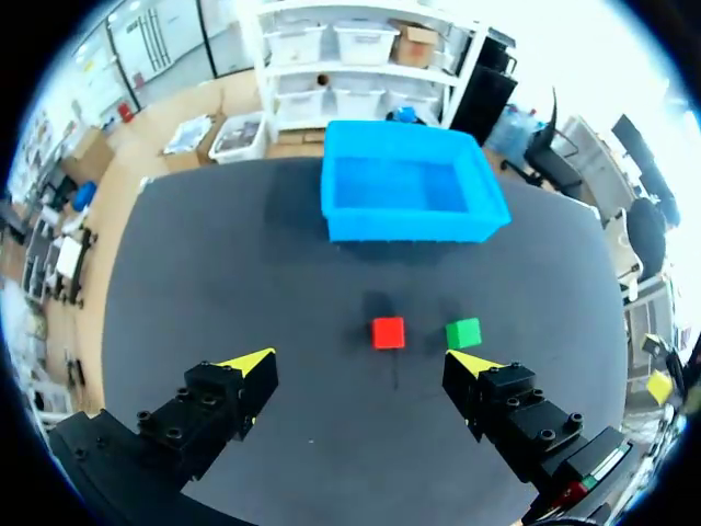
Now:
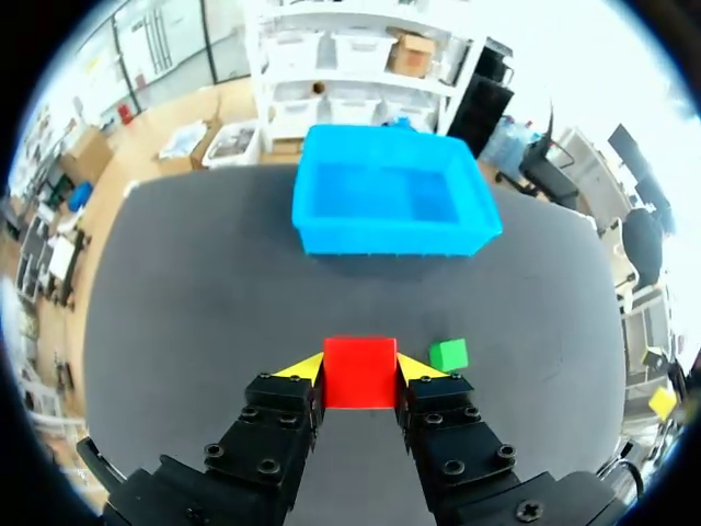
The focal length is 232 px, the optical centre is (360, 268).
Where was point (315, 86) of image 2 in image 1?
[320, 77]
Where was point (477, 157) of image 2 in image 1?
[482, 145]
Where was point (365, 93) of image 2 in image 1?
[369, 84]
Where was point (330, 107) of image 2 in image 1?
[334, 98]
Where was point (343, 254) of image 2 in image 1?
[364, 242]
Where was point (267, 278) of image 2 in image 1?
[293, 266]
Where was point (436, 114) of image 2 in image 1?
[440, 103]
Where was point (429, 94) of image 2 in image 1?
[433, 84]
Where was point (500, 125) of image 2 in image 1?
[504, 114]
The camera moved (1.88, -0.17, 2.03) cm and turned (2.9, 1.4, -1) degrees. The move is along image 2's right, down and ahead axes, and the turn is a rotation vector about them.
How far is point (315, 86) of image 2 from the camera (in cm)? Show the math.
In image 1: (320, 77)
Lens distortion: too large to triangulate
Depth by eye: about 93.0 cm
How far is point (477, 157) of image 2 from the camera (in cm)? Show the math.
In image 1: (482, 145)
Lens distortion: too large to triangulate
Depth by eye: about 149.8 cm
